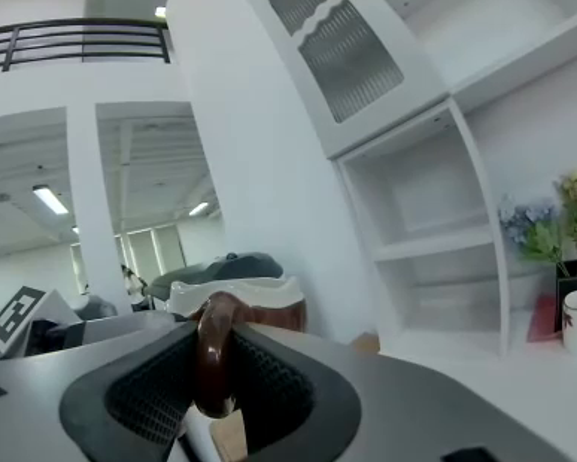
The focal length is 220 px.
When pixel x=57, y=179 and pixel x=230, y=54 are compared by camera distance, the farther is pixel x=57, y=179.
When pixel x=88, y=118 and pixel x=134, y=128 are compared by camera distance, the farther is pixel x=134, y=128.
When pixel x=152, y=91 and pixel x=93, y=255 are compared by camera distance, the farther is pixel x=152, y=91.
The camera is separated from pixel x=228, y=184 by 1.44 metres.
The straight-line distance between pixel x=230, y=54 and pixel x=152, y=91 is 0.80 metres.
